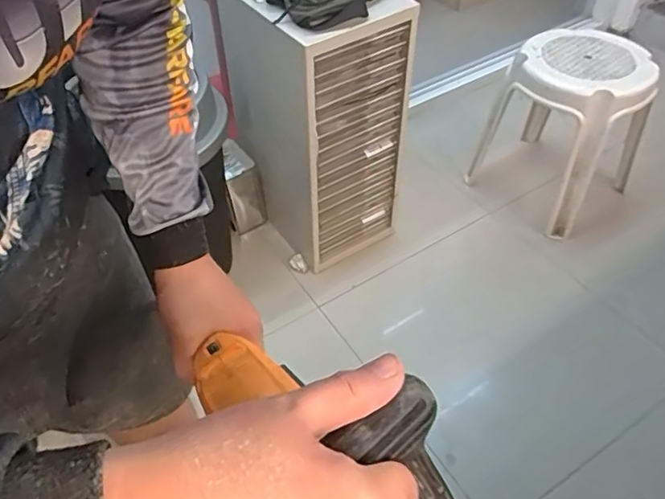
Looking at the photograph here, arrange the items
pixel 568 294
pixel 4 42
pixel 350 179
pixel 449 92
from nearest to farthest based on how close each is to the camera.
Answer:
pixel 4 42 < pixel 350 179 < pixel 568 294 < pixel 449 92

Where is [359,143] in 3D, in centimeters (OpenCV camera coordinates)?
(6.2, -25.6, 133.7)

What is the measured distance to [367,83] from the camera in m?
1.234

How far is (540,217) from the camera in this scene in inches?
65.69

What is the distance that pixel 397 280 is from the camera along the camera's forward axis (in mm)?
1608

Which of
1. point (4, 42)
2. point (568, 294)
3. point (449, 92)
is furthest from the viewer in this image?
point (449, 92)

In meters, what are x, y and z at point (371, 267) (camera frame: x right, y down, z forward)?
(0.101, 0.042, 1.615)

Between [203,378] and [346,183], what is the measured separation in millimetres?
960

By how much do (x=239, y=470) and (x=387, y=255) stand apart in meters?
1.396

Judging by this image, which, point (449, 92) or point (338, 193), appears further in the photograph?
point (449, 92)

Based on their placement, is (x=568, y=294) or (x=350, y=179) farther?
(x=568, y=294)

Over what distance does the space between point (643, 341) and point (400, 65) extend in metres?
0.892

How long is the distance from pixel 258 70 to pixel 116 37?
885 mm

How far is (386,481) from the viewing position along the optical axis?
0.272 m

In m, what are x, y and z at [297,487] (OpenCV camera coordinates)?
(-0.016, 0.096, 0.244)

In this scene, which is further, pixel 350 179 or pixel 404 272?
pixel 404 272

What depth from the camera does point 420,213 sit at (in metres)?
1.640

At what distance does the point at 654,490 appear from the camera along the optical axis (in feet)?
4.193

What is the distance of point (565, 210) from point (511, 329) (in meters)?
0.363

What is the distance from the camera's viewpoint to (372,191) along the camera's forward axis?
4.822ft

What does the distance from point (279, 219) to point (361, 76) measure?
525mm

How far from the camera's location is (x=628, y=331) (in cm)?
151.2

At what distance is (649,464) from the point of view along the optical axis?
4.340 feet
